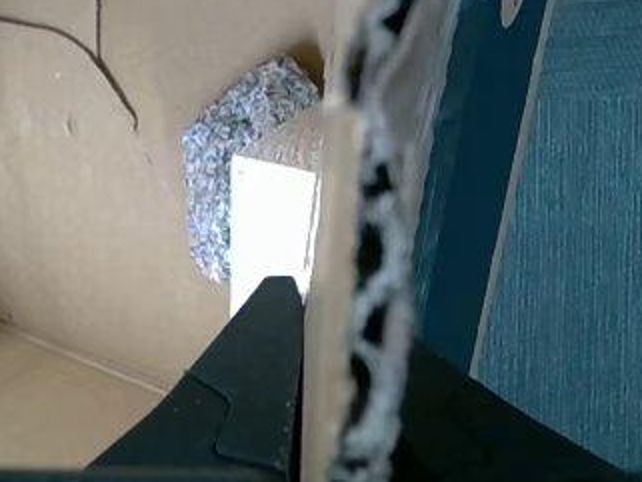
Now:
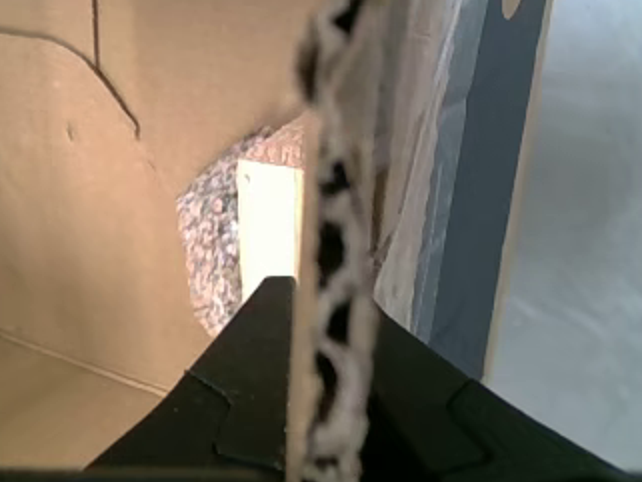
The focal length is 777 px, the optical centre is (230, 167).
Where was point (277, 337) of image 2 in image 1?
on the gripper
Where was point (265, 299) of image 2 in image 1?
on the gripper
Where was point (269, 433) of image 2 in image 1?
on the gripper
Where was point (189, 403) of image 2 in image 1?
on the gripper
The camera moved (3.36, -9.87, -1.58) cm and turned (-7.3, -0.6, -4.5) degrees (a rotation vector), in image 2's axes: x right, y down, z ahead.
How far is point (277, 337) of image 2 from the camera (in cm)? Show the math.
In image 1: it moves with the camera, so can't triangulate
Estimated depth ≈ 8.2 cm
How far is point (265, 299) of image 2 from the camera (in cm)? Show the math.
In image 1: it moves with the camera, so can't triangulate
Estimated depth ≈ 9.5 cm
